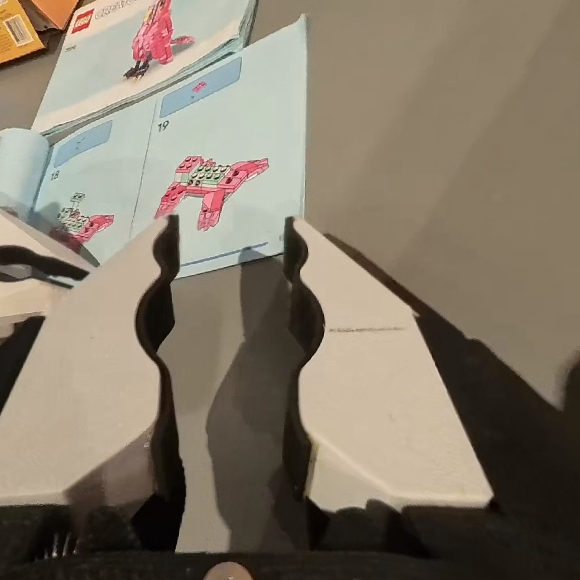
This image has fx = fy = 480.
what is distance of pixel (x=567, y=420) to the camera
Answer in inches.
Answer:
The depth is 4.7 in.
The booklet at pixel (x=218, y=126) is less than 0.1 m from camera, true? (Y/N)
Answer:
N
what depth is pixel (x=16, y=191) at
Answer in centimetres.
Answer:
Maybe 27.8 cm.
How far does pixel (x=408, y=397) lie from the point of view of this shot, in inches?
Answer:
It's roughly 3.2 in from the lens.
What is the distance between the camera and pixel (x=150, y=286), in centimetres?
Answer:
The depth is 9.9 cm.
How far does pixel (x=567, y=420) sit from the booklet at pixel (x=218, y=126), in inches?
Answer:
That's roughly 7.1 in.
